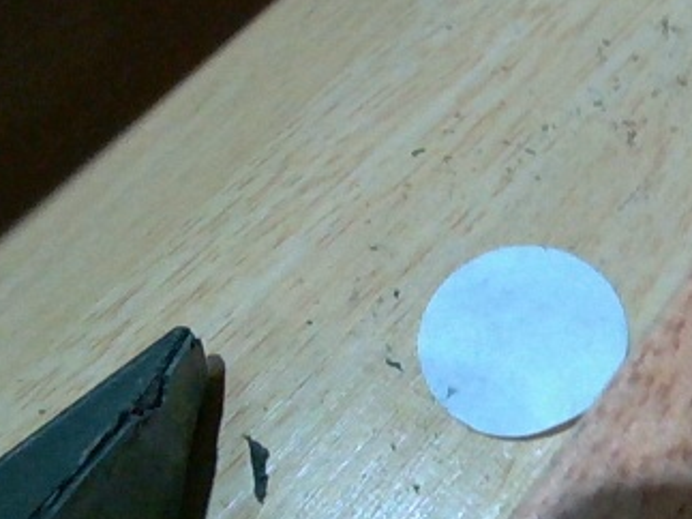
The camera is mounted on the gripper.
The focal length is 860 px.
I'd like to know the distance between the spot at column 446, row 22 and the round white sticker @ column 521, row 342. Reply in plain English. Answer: It comes to 54 millimetres.
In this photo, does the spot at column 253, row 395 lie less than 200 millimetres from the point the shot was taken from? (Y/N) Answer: Y
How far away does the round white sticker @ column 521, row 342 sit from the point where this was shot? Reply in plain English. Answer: Its depth is about 101 millimetres.
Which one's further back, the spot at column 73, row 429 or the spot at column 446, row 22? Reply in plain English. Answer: the spot at column 446, row 22
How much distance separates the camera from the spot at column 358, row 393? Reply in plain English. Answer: The spot at column 358, row 393 sits about 105 millimetres away.
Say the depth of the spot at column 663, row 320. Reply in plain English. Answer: Looks like 93 millimetres.
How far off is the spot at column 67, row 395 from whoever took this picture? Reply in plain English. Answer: Roughly 116 millimetres.
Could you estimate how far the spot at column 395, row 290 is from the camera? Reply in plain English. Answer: About 110 millimetres from the camera.
